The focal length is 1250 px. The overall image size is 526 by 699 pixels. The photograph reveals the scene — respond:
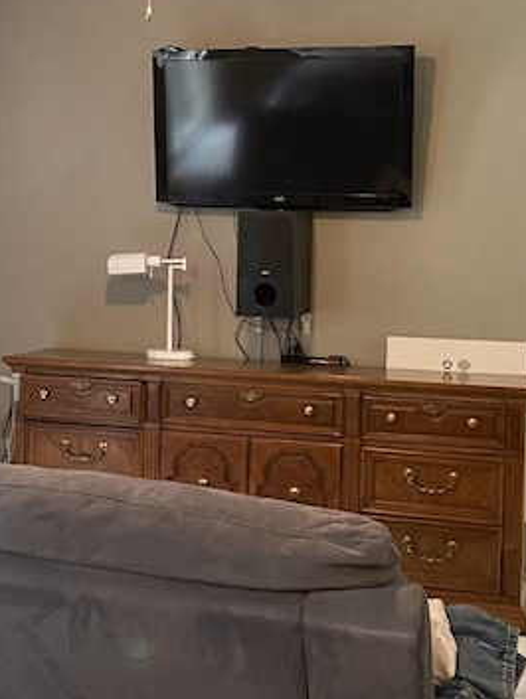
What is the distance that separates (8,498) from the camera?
2.01 meters

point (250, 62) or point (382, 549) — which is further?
point (250, 62)

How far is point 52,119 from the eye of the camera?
16.9 ft

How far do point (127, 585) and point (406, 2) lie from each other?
3.37m

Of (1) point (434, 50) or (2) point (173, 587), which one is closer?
(2) point (173, 587)

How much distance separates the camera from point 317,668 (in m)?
1.87

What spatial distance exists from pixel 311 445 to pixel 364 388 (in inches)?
11.1

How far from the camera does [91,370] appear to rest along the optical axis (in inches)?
183

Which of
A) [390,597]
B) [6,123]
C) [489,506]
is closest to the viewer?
[390,597]

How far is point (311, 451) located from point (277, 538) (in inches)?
102

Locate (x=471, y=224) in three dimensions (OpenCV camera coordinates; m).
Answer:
(0.78, -0.48, 4.81)

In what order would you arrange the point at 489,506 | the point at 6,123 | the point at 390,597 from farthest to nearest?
1. the point at 6,123
2. the point at 489,506
3. the point at 390,597

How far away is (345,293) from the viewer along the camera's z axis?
493 centimetres

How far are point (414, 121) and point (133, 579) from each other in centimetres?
317

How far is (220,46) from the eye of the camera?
4967 millimetres

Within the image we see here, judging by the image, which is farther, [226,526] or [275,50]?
[275,50]

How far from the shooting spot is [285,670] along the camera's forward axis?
1884 millimetres

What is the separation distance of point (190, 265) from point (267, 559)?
325 cm

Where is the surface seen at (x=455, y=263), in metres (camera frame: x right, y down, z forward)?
(0.72, -0.33, 4.83)

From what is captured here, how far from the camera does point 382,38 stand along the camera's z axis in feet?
15.7

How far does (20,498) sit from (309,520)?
462 millimetres

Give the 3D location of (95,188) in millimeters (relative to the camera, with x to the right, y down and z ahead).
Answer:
(-695, -671, 5153)

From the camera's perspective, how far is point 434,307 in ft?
16.0
